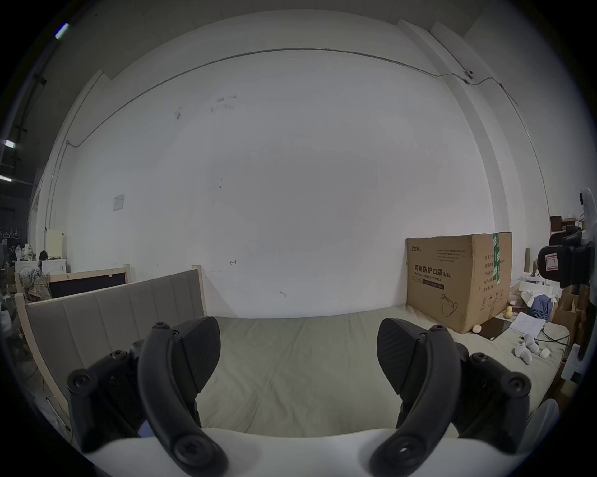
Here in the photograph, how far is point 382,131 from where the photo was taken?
1.193m

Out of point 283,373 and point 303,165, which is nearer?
point 283,373

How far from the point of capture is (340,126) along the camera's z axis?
1.197m

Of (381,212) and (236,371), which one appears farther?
(381,212)

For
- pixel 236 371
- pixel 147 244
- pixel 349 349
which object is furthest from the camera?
pixel 147 244

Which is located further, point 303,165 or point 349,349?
point 303,165

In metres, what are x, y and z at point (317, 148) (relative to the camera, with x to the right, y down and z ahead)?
(0.134, -0.672, 1.193)

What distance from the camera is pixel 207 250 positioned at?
1172mm

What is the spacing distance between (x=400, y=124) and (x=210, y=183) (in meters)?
1.678

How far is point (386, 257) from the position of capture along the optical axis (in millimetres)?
1172

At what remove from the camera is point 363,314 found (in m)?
1.071

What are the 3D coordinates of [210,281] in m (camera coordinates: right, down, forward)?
(-0.645, 0.311, 1.164)

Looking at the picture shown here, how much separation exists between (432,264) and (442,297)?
214 mm

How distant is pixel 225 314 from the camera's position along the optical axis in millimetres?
1155

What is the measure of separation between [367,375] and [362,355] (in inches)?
5.42

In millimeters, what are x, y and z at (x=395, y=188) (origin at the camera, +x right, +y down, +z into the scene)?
(735, -390, 1182)

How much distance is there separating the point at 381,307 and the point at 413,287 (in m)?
0.280

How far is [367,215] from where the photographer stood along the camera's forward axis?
1.180m

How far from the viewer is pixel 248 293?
116.3 cm

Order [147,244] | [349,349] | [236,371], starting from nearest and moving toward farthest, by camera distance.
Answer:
[236,371] → [349,349] → [147,244]

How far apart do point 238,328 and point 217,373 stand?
44.6 centimetres

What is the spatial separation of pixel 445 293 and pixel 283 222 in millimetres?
1103

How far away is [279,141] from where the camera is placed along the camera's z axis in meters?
1.195
